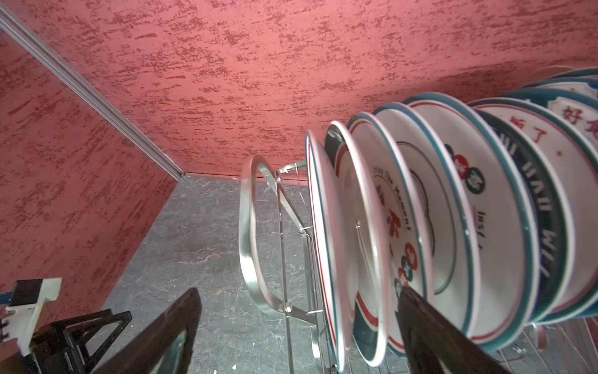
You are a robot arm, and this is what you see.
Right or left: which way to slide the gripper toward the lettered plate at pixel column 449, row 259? right
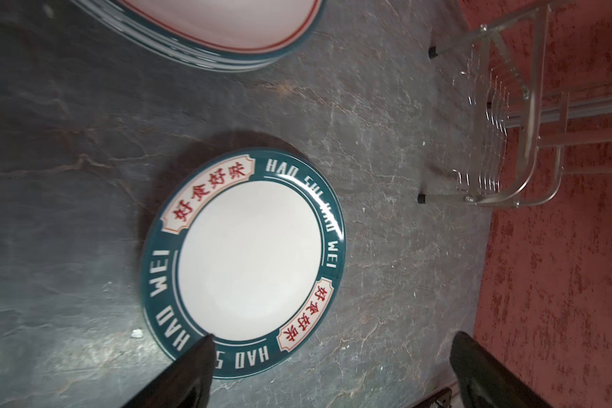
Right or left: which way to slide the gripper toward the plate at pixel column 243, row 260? left
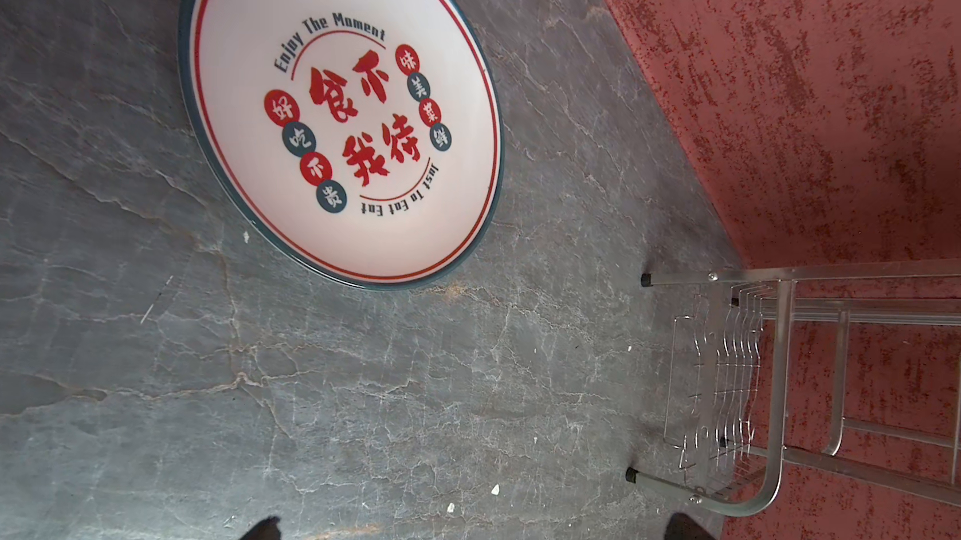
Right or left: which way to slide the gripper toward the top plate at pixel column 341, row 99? left
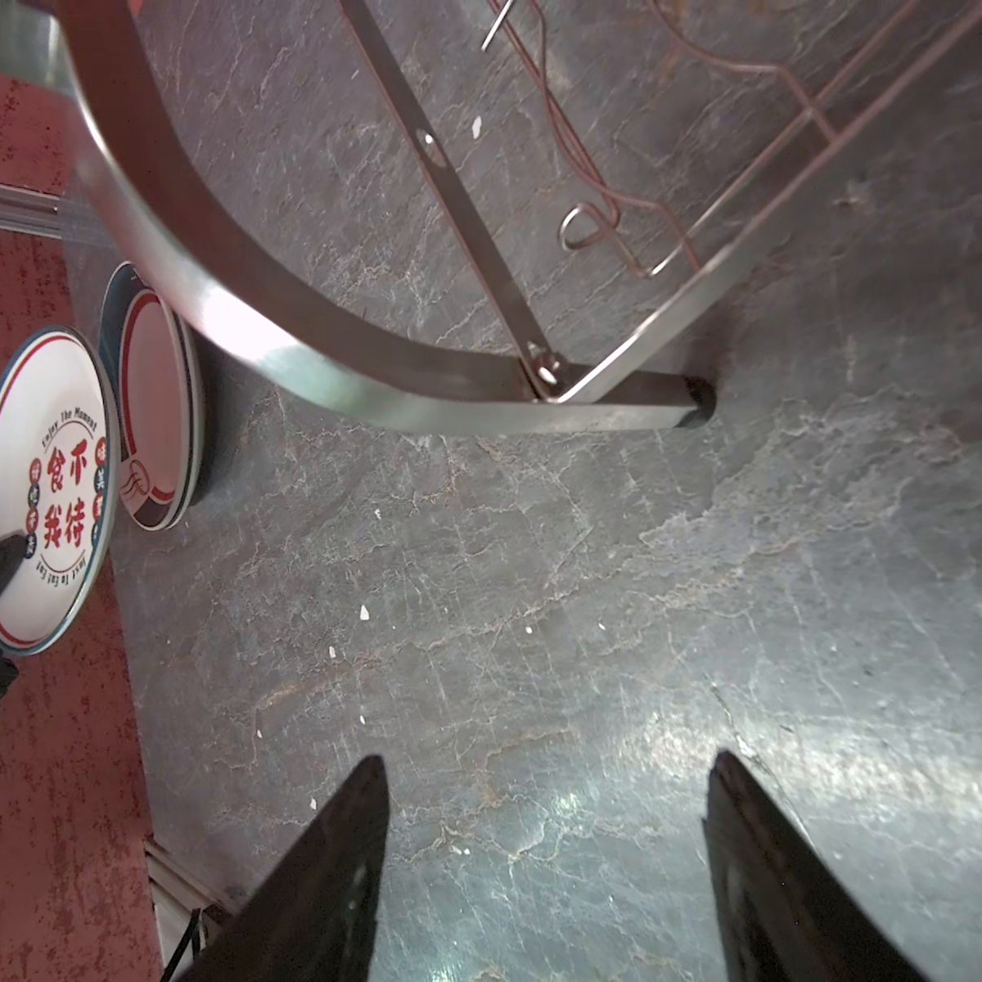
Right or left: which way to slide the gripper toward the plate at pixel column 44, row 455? left
